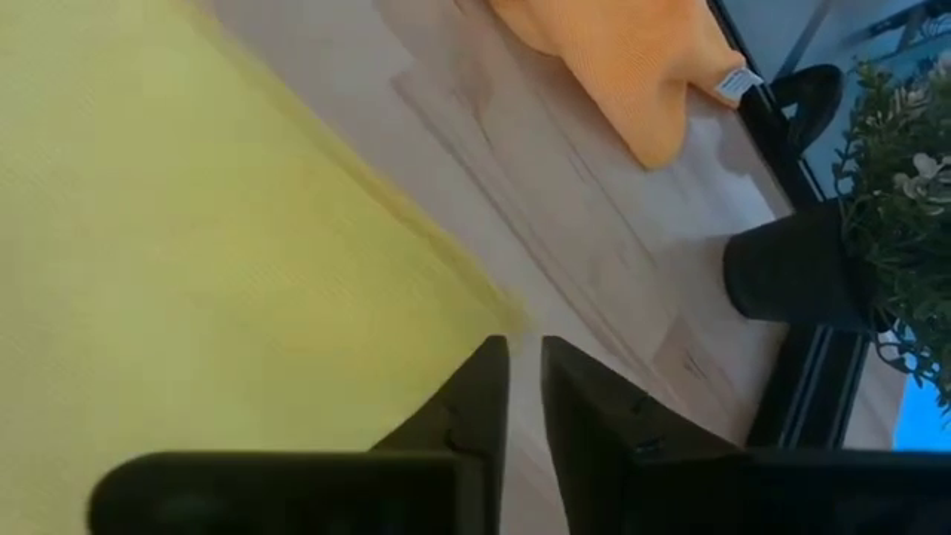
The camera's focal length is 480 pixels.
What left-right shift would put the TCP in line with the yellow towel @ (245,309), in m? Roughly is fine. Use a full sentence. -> To line the gripper up with the yellow towel @ (245,309), it needs to move 0.10 m left.
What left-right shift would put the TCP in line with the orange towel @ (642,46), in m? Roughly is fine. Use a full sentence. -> To line the gripper up with the orange towel @ (642,46), it needs to move 0.08 m right.
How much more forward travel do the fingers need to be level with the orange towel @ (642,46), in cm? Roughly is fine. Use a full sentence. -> Looking down the gripper's axis, the fingertips are behind the orange towel @ (642,46) by 20 cm.
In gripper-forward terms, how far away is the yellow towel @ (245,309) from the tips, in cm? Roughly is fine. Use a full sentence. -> Moving straight along its axis, the tool tip reaches the level of the yellow towel @ (245,309) after 7 cm.
